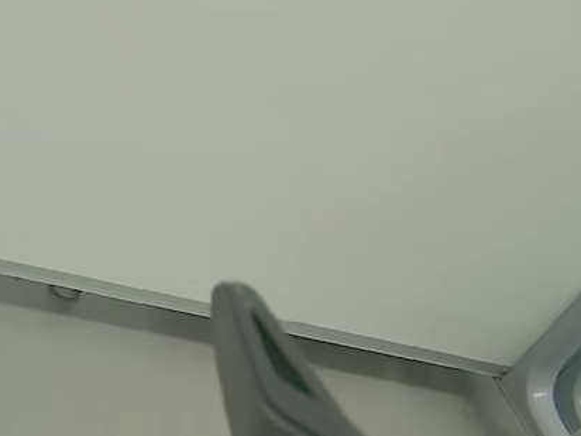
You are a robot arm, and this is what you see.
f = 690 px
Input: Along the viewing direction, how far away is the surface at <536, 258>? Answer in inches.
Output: About 33.2 in from the camera.
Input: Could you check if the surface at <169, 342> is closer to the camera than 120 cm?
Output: yes
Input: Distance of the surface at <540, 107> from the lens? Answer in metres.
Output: Estimated at 0.723 m.
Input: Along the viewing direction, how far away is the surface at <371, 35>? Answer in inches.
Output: Roughly 25.0 in from the viewpoint.
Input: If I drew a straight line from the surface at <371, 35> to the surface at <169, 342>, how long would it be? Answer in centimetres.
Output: It comes to 39.9 cm.
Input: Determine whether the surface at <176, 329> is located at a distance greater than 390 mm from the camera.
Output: yes
